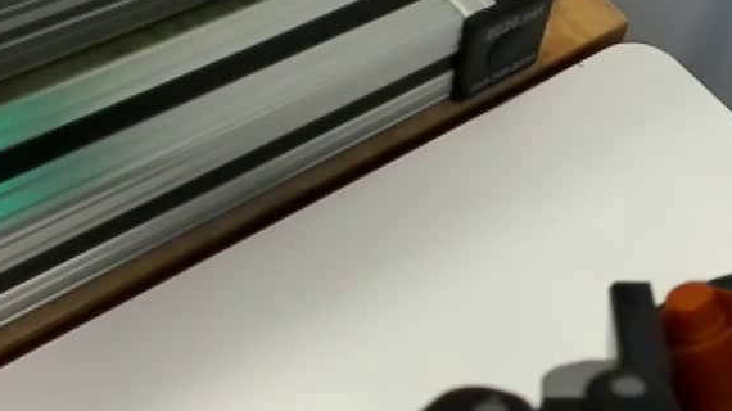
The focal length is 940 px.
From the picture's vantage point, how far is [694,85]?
33.0cm

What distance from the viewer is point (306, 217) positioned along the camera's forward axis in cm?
29.1

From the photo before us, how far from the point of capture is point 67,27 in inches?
12.17

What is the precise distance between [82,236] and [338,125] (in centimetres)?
7.8

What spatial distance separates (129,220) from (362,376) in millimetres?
74

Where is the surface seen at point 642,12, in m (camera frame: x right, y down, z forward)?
(0.351, -0.249, 1.171)

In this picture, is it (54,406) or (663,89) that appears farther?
(663,89)

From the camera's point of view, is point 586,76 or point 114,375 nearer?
point 114,375

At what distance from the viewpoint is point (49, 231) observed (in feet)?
0.820

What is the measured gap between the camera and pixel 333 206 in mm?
294

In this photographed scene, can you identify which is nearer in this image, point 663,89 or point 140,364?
point 140,364

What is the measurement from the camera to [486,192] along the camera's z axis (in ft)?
0.983

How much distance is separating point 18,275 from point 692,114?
0.217 meters

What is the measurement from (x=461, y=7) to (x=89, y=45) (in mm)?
117

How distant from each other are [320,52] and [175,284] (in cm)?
7.7

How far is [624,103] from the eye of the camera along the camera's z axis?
32.4 centimetres

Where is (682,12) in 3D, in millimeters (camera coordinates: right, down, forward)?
(385, -239, 1114)

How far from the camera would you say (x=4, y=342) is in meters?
0.263

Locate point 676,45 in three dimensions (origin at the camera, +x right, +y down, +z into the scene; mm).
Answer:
(388, -203, 1146)

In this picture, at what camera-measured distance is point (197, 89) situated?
0.270 m

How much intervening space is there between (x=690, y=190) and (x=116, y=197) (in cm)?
17.7
